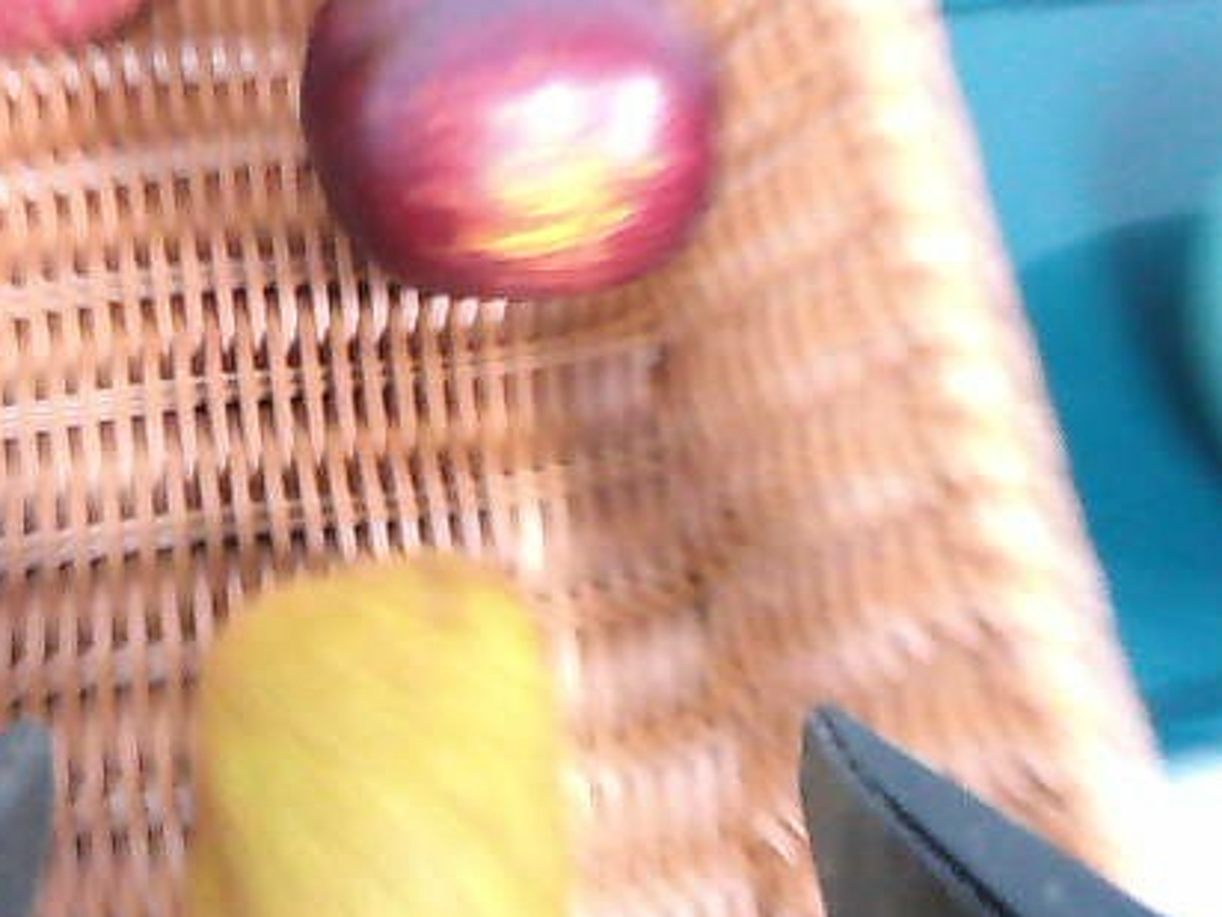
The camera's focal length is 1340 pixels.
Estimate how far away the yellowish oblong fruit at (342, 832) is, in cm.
17.5
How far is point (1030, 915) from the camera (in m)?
0.085
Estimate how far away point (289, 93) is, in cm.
24.5
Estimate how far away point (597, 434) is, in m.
0.236
